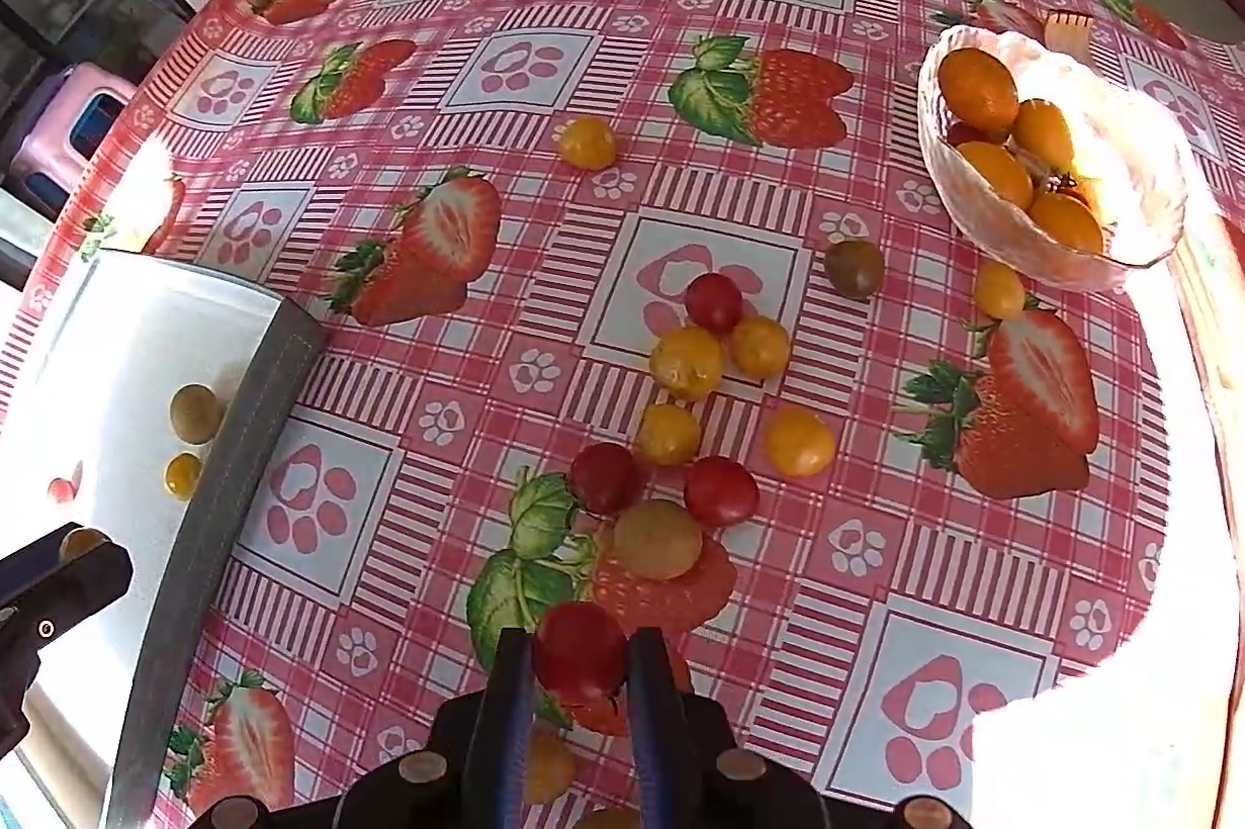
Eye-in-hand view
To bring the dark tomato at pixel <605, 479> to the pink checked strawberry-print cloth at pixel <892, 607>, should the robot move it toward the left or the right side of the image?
Right
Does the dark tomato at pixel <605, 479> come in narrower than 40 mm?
Yes
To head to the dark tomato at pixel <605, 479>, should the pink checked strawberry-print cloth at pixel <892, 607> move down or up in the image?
Up
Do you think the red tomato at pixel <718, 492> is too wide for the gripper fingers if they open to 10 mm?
Yes
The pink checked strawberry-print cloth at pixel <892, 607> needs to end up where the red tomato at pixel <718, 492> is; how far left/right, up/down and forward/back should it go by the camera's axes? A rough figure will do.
Left by 59 mm, up by 37 mm, forward by 6 mm
